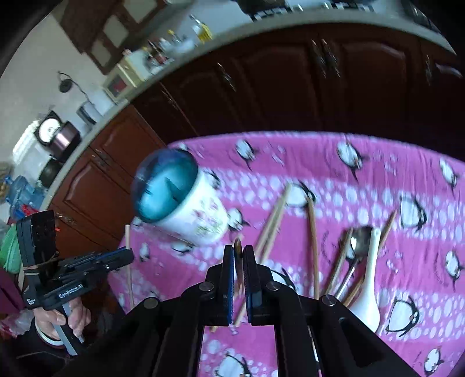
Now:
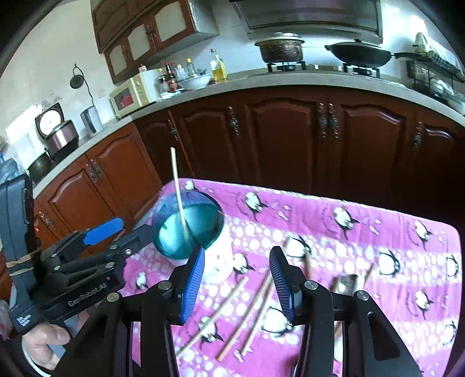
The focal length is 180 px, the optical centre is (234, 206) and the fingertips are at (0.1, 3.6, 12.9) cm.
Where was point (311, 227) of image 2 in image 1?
[312, 169]
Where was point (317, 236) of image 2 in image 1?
[321, 179]
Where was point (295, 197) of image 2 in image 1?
[290, 138]
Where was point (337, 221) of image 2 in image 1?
[343, 160]
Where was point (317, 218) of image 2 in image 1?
[318, 158]
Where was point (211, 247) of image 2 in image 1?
[188, 203]
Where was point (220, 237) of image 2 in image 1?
[193, 191]
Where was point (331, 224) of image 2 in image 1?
[336, 164]
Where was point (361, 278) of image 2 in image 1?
[377, 231]
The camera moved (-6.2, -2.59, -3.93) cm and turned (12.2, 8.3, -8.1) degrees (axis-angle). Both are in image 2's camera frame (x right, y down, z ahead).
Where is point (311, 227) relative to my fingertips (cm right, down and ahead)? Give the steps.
Match in image 1: (312, 169)
Lens distortion: small
With the camera's turn undone = (312, 169) rotated by (-12.2, -8.3, 8.1) degrees = (283, 217)
Parallax in x = 283 − 311 = -28 px
Pixels from centre = 283 − 234 = 49 px
Depth = (focal length × move right − pixels from centre × move ahead) / parallax = (180 × (-6.2) − 49 × (-3.93)) / (-28) = (-1116 − (-192.57)) / (-28) = -923.43 / (-28) = 33.0 cm
Right of the camera ≈ 15.3 cm
Down from the camera ≈ 4.3 cm
Offset = (right, down, depth) − fingertips = (15.3, 4.3, 33.0) − (0.1, 3.6, 12.9) = (15.2, 0.7, 20.1) cm
Between the fingers? no
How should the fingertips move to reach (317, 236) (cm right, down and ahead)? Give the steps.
Match in image 1: (321, 179)
Lens distortion: too large to triangulate
Depth ≈ 31.9 cm
Right of the camera ≈ 16.2 cm
Down from the camera ≈ 5.8 cm
Offset = (right, down, depth) − fingertips = (16.2, 5.8, 31.9) − (0.1, 3.6, 12.9) = (16.1, 2.2, 19.0) cm
Between the fingers? no
